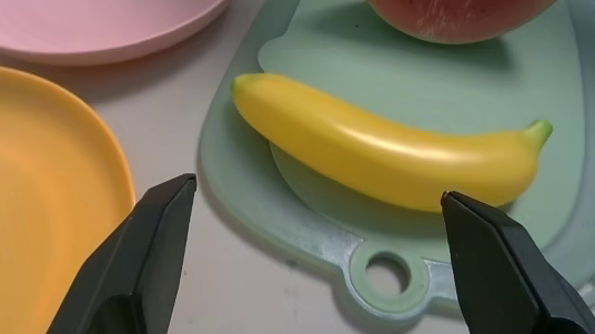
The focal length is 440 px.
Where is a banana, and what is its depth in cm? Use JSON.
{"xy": [401, 164], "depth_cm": 19.5}
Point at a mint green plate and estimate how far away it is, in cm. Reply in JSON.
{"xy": [315, 33], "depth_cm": 28.3}
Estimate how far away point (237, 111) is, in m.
0.244
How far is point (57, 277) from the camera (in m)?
0.186
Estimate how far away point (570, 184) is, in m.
0.229
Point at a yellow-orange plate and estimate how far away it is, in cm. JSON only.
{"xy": [29, 179], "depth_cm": 21.1}
